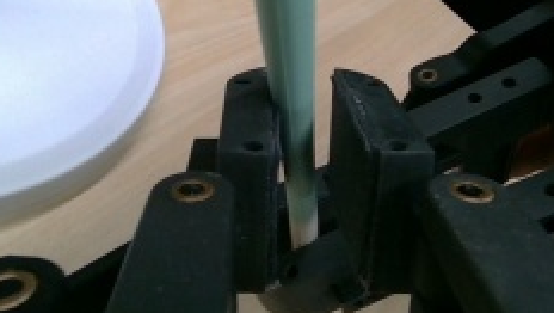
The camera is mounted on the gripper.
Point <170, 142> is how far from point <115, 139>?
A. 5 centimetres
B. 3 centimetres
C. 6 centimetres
B.
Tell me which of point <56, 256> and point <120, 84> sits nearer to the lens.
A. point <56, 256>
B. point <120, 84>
A.
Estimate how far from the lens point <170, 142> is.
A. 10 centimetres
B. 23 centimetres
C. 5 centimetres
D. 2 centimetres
B.
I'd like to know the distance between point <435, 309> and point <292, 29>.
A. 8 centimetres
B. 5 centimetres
B.
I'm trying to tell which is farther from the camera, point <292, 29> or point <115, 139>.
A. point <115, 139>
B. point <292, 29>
A.
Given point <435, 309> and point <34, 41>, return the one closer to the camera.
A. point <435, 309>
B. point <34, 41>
A.
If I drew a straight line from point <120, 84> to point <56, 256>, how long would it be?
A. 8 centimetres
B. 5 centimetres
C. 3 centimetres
A.
